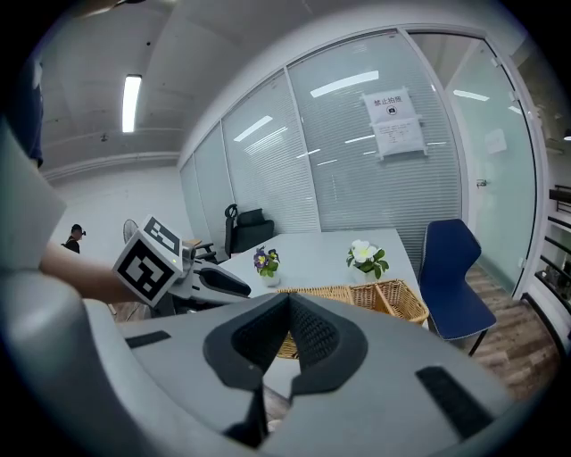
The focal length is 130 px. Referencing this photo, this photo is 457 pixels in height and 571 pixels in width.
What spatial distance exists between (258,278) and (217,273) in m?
0.39

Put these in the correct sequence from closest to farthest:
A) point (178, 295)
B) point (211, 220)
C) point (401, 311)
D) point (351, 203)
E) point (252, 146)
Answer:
point (178, 295), point (401, 311), point (351, 203), point (252, 146), point (211, 220)

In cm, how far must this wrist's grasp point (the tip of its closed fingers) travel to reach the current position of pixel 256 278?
51.5

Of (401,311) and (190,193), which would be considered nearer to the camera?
(401,311)

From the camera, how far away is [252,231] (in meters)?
1.33

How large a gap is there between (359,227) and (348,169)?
0.44 m

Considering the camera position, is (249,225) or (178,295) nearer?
(178,295)

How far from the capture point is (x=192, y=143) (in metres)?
2.08

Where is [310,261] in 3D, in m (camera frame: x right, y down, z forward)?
(0.106, 0.170, 0.646)

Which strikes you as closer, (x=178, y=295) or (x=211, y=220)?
(x=178, y=295)

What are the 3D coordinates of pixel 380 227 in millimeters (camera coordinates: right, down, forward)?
(659, 5, 857)

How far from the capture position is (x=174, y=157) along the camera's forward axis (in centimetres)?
261.8

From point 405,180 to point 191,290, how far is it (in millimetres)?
1112

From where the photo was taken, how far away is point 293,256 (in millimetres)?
736

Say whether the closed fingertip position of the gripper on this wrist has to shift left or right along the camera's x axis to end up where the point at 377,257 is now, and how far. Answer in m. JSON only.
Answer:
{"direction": "right", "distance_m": 0.259}

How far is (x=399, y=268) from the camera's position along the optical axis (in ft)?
1.32

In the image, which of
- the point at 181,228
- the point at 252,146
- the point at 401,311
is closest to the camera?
the point at 401,311

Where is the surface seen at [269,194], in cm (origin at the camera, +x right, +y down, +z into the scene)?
(-18.6, -32.5, 132.3)

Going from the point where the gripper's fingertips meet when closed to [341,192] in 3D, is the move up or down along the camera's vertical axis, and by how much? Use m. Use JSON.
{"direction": "up", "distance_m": 0.309}

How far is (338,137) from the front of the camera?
85.6 cm

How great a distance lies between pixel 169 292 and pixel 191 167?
3138 mm

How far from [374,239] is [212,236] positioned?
2.47 metres

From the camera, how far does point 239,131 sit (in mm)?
1357

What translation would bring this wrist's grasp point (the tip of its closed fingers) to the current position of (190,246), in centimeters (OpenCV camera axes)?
(-13.7, -2.3, 6.5)

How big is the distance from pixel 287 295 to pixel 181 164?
389.3 cm

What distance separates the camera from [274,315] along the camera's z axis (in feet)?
0.28

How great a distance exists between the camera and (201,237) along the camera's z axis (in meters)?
2.68
